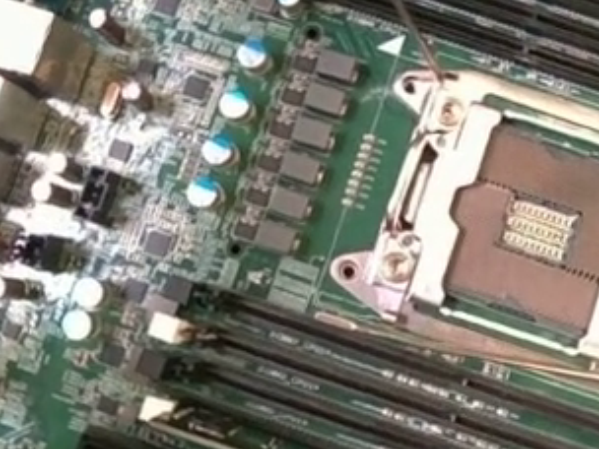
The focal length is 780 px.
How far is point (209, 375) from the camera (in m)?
0.215
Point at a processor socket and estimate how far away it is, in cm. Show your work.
Position in the image: (544, 213)
Endpoints: (495, 356), (574, 102)
Span in the image = √((574 - 495)² + (356 - 102)²) = 266 px
True span ≈ 7.8 cm
Distance = focal length · true span / span in the image = 780 · 7.8 / 266 = 22.9 cm
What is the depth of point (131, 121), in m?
0.227
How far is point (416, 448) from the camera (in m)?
0.214
